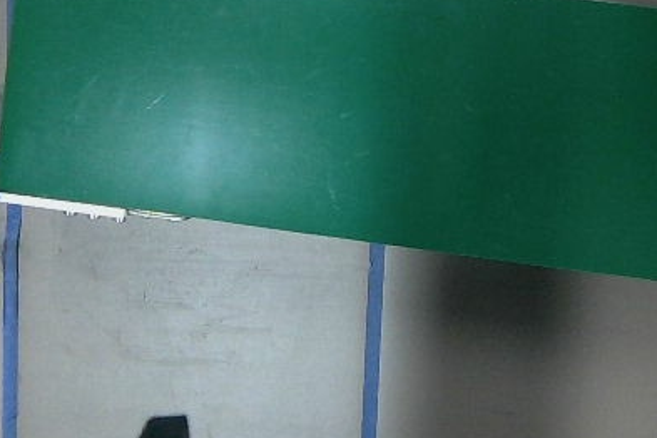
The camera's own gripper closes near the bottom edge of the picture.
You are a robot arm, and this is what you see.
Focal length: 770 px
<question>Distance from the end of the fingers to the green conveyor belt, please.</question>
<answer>about 0.281 meters</answer>
